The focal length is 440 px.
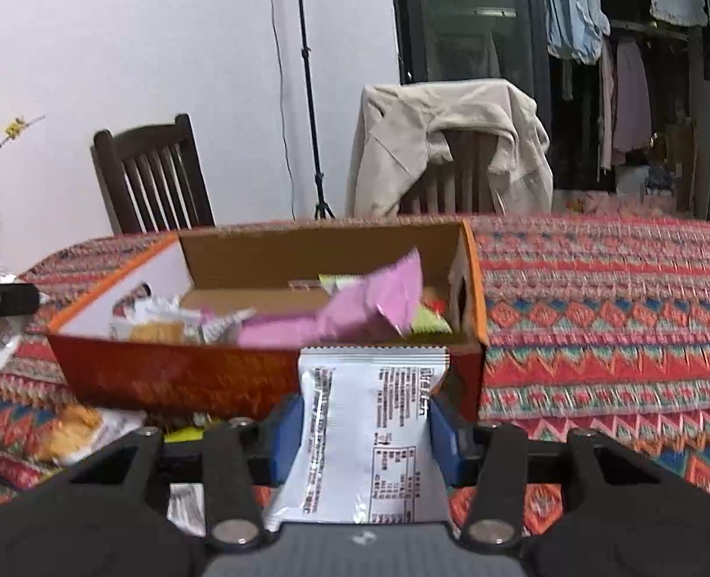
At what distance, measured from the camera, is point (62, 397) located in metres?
0.320

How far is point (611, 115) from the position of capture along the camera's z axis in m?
2.584

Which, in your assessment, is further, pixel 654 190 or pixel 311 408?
pixel 654 190

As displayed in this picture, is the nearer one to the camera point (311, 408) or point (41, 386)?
point (311, 408)

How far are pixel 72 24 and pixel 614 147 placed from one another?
331.5 centimetres

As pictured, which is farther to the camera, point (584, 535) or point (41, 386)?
point (41, 386)

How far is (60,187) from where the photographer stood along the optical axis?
2.510 ft

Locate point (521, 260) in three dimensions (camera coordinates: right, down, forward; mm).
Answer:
(201, -34, 499)

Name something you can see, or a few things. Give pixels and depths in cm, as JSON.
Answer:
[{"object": "light green packet", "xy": [429, 321], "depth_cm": 28.1}, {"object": "orange-brown snack packet", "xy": [68, 429], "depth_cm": 26.4}, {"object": "box", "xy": [271, 376], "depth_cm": 25.1}, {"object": "pink bag", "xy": [353, 315], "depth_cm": 25.0}, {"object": "cracker packet", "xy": [159, 329], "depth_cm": 31.0}, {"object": "light stand", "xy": [305, 54], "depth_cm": 166.1}]

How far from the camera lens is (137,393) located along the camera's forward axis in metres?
0.288

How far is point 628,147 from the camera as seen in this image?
2.756m

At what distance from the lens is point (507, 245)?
0.545 meters

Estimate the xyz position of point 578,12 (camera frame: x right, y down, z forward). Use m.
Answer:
(1.256, -1.593, 1.873)

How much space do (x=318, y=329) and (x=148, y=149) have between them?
1002 millimetres

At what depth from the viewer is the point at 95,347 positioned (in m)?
0.274

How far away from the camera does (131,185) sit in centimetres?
95.9

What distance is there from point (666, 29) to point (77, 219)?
374.0 cm

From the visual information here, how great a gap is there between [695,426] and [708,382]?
6.0cm
